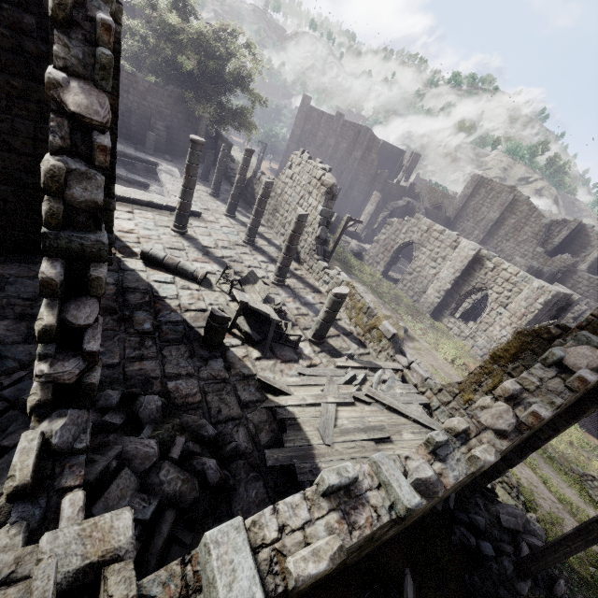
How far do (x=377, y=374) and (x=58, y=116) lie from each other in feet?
30.1

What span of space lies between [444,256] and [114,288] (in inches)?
829

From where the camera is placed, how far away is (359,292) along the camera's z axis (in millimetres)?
12516

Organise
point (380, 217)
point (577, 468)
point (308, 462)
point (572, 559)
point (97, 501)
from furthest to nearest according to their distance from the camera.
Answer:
point (380, 217)
point (577, 468)
point (572, 559)
point (308, 462)
point (97, 501)

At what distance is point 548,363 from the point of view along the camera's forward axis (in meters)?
5.80

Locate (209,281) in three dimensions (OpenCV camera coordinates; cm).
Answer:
(-335, -65, 1121)

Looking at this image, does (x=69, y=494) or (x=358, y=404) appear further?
(x=358, y=404)

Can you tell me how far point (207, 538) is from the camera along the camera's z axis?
3.25 metres

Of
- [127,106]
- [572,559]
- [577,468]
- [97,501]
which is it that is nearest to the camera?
[97,501]

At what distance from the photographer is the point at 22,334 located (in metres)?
6.46

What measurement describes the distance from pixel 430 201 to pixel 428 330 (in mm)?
30558

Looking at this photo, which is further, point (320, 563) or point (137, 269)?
point (137, 269)

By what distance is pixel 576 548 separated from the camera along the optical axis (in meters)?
5.85

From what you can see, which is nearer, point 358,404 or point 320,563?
point 320,563

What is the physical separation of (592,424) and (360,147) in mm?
39549

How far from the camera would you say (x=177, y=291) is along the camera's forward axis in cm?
993

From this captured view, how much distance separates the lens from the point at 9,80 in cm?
665

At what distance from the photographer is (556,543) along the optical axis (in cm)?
609

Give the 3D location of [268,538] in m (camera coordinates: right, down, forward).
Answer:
(-0.36, 2.81, 3.50)

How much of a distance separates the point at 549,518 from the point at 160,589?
503 inches

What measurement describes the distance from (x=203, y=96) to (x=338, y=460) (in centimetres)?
2810

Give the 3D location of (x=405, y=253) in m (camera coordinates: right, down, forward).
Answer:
(12.87, -5.45, 35.97)

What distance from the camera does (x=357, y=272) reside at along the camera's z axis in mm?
24297
